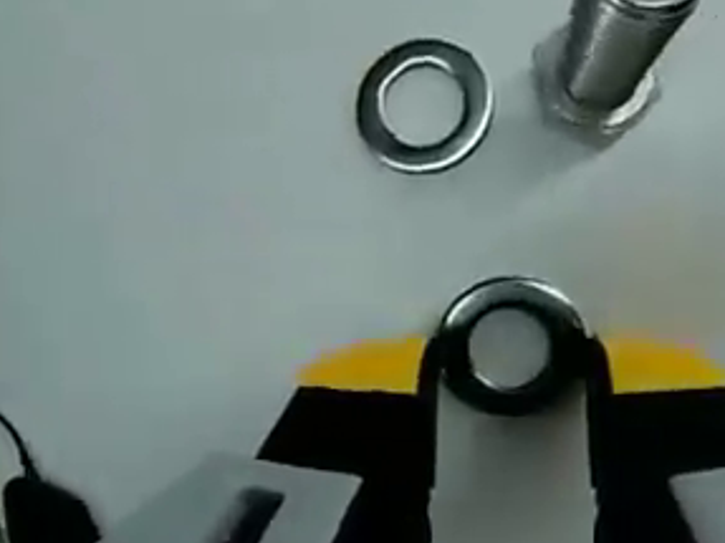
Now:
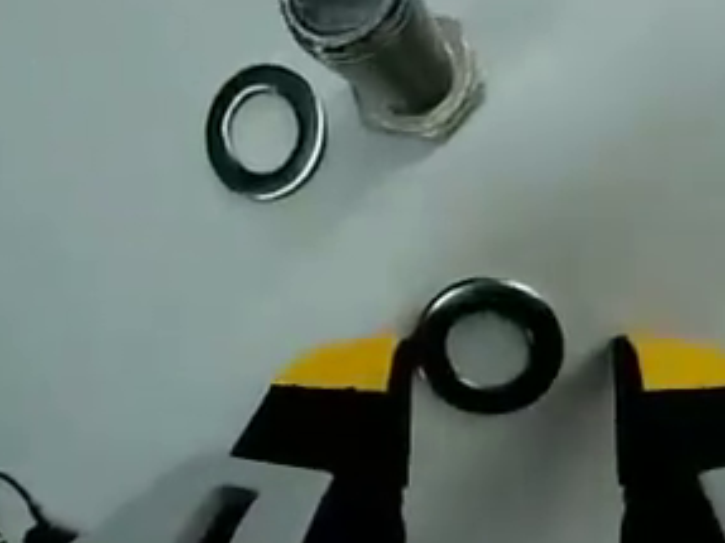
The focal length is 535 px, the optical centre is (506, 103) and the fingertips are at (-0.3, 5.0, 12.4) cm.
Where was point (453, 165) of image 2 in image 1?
[617, 167]
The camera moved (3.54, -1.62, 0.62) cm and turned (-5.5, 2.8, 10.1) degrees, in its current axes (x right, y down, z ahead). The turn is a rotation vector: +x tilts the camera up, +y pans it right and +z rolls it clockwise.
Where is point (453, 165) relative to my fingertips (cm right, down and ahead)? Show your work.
Match in image 1: (617, 167)
Lens distortion: small
With the camera's turn undone = (617, 167) rotated by (5.5, -2.8, -10.1) degrees = (594, 97)
Parallax in x = 594 - 453 = 141 px
Pixels from centre = 594 - 506 = 88 px
Depth = (focal length * move right - pixels from centre * move ahead) / parallax = (535 * 3.54 - 88 * 0.62) / 141 = (1893.9 - 54.56) / 141 = 1839.34 / 141 = 13.0 cm
Right of the camera = (x - centre x) * depth / focal length = (453 - 506) * 13.0 / 535 = -1.3 cm
Down from the camera = (y - centre y) * depth / focal length = (165 - 103) * 13.0 / 535 = 1.5 cm
Offset = (right, down, depth) - fingertips = (-1.3, 1.5, 13.0) - (-0.3, 5.0, 12.4) = (-1.0, -3.5, 0.6) cm
Is that point where the fingertips would close? no
